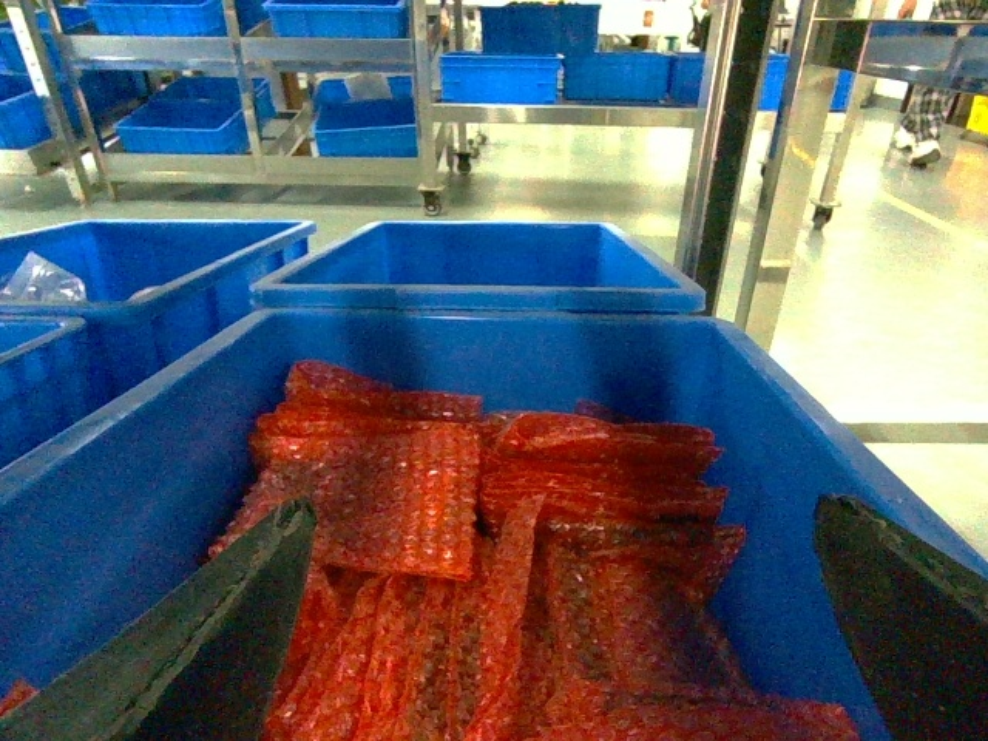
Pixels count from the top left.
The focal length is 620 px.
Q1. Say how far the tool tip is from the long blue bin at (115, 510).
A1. 25.6 centimetres

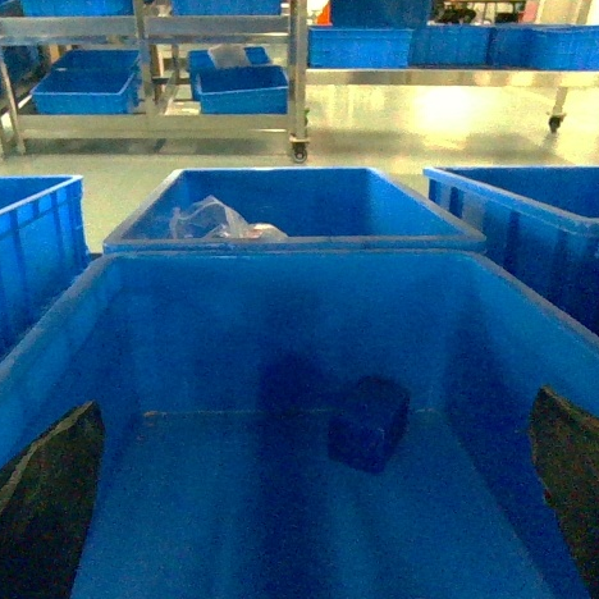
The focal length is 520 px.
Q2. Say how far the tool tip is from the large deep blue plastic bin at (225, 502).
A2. 32.0 centimetres

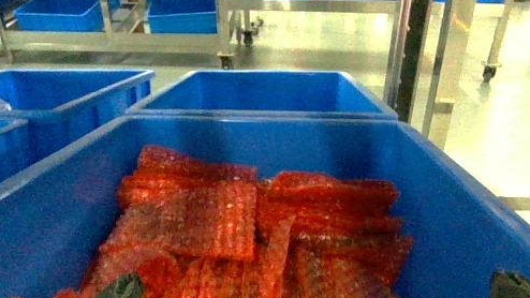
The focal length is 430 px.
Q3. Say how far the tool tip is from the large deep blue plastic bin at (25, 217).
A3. 27.7 centimetres

